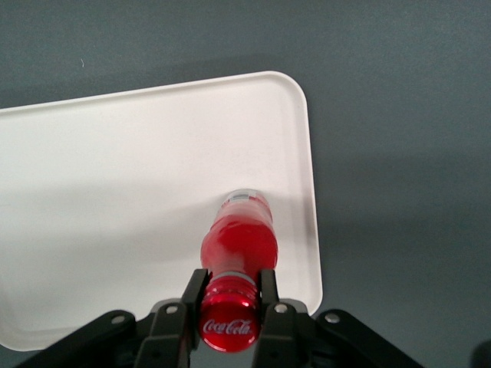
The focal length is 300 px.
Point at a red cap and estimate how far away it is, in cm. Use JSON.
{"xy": [229, 318], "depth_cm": 12.3}
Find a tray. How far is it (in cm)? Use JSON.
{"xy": [116, 182], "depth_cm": 28.9}
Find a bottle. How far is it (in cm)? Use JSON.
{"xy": [239, 247], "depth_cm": 17.0}
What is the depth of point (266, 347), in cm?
8.0
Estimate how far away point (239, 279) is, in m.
0.133
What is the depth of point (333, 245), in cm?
31.2
